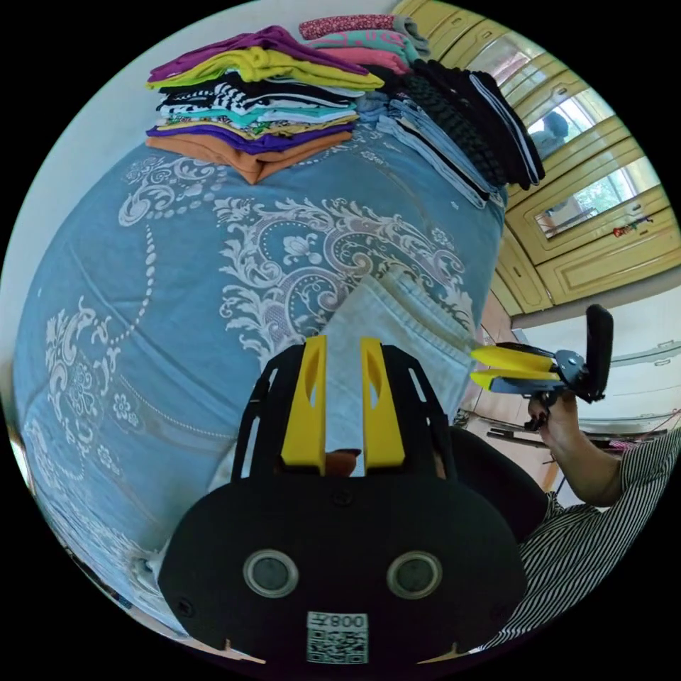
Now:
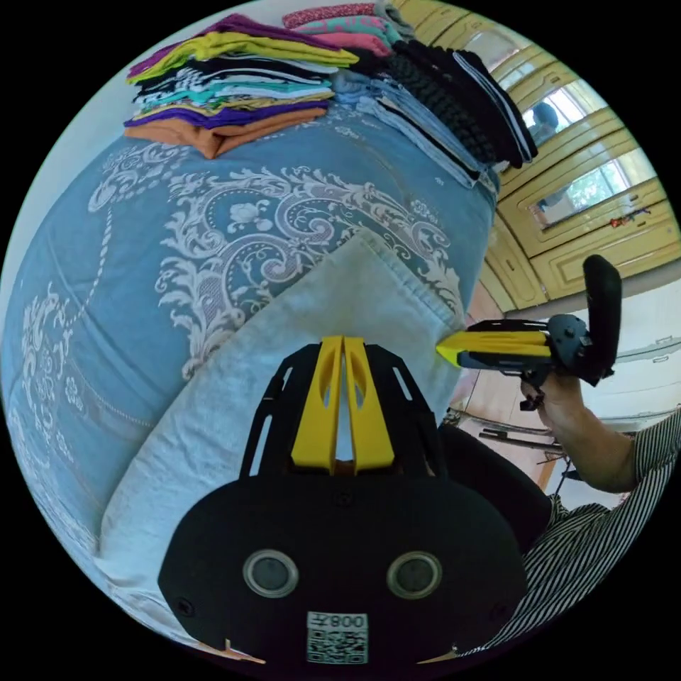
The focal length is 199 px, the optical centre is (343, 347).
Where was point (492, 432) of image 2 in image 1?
[499, 431]
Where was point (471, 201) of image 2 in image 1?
[482, 222]
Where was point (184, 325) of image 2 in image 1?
[253, 348]
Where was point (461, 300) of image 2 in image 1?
[473, 320]
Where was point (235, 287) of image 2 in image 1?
[297, 315]
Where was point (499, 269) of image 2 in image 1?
[507, 276]
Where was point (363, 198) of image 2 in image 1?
[393, 230]
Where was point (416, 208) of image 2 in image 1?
[436, 236]
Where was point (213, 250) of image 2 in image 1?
[273, 281]
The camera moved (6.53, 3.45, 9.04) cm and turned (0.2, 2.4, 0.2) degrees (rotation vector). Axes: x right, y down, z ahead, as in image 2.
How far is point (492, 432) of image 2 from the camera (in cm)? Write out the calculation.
Same point in image 1: (499, 431)
Lens distortion: too large to triangulate
Estimated depth ≈ 139.7 cm
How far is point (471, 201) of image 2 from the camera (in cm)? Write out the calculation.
Same point in image 1: (482, 222)
Lens distortion: too large to triangulate
Estimated depth ≈ 55.6 cm
